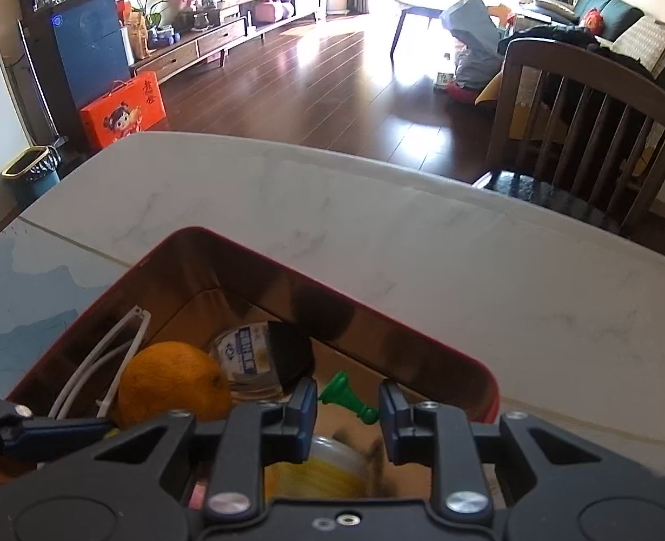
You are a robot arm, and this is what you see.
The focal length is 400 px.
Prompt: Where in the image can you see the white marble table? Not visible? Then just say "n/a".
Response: x=466, y=260

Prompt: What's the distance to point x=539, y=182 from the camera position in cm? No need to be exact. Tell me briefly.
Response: Somewhere near 90 cm.

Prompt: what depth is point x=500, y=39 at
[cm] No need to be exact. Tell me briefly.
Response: Close to 181 cm.

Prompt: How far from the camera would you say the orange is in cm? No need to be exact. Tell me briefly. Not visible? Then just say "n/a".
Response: Its depth is about 16 cm.

